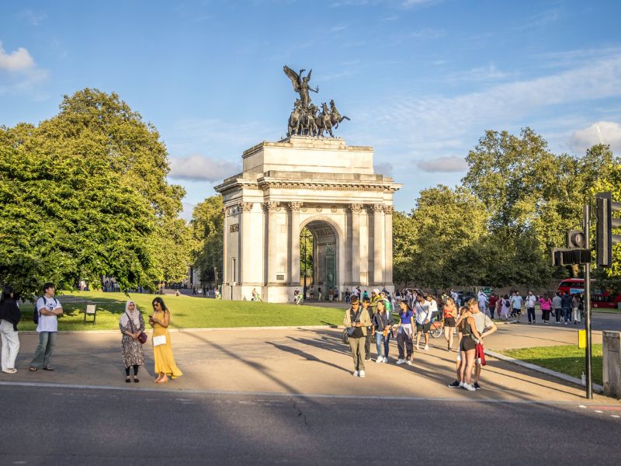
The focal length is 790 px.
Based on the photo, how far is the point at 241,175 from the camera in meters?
65.7

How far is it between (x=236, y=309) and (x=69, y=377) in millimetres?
29550

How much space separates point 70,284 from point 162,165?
42748 millimetres

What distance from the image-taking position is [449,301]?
28.2 meters

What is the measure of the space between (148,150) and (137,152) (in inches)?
90.4

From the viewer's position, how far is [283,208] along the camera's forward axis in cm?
6550

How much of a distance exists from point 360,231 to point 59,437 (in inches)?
2203

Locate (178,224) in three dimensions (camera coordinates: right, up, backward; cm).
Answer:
(-1212, 82, -7250)

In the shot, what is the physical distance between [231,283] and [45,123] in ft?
74.5

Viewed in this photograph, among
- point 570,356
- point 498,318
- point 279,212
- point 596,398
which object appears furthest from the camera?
point 279,212

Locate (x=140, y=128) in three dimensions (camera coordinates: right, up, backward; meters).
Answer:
(-15.66, 9.59, -72.75)

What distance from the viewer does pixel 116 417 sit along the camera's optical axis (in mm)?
13367

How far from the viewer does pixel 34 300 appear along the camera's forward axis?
37844mm

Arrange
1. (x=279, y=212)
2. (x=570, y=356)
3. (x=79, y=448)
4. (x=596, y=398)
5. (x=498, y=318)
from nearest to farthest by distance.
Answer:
(x=79, y=448) < (x=596, y=398) < (x=570, y=356) < (x=498, y=318) < (x=279, y=212)

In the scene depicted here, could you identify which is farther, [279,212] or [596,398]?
[279,212]

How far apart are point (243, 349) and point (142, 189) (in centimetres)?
4445

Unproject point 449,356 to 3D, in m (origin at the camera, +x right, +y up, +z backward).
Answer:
(4.37, -3.91, -25.00)

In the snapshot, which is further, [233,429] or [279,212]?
[279,212]

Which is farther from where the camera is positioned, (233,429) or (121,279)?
(121,279)

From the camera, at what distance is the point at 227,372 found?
20000 mm

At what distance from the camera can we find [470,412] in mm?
14531

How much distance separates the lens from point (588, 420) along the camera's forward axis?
45.4ft

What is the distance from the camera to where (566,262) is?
16.1 m
